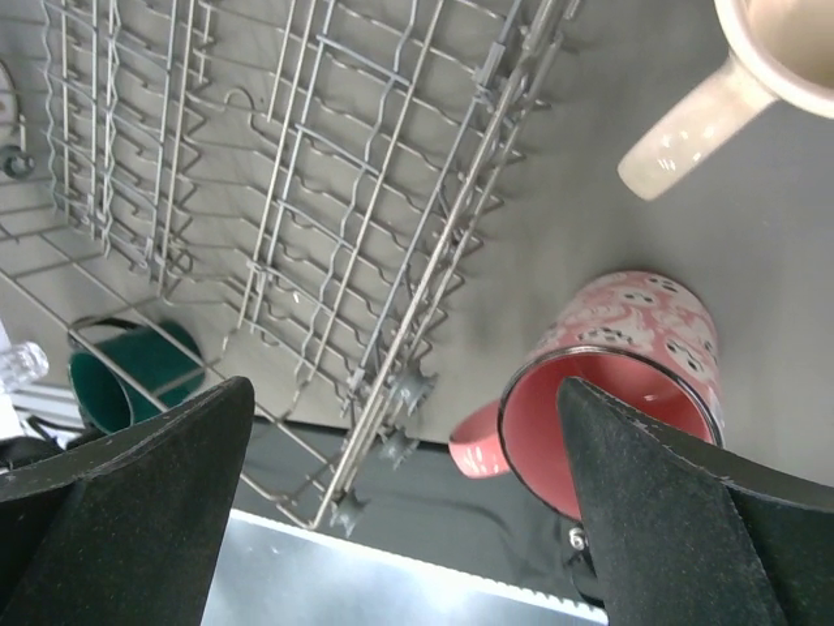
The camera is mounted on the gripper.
1. A tray lid slides in from the camera's right side. Which is hidden first: the teal mug at x=140, y=351 or the white mug at x=779, y=39?
The white mug
2. Suppose a fan blew on the teal mug at x=140, y=351 from the side that faces away from the centre of the picture. Which way would it get pushed, left or right?
Right
3. If the gripper pushed the white mug at x=779, y=39 sideways away from itself, which way would the white mug at x=779, y=39 slide, right or left, from the camera's view?
Right
4. To tow the rack at x=265, y=172 closer to the centre of the photo, which side of it should the rope be tied to, right or left?
Right
5. Suppose the lens is sharp at the distance of the teal mug at x=140, y=351. Is the white mug at x=779, y=39 blurry from being in front of the focus or behind the focus?
In front of the focus
